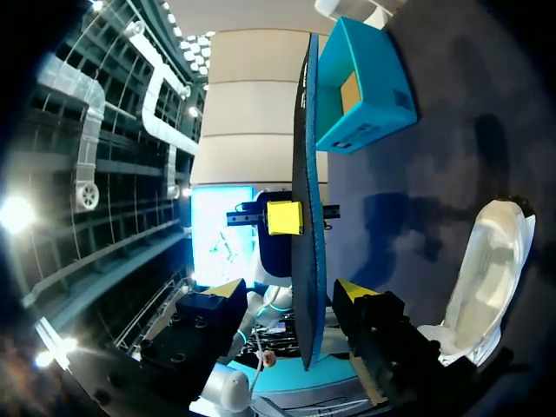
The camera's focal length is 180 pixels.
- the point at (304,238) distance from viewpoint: 0.11 meters
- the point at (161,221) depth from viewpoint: 4.64 meters
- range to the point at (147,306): 3.37 meters
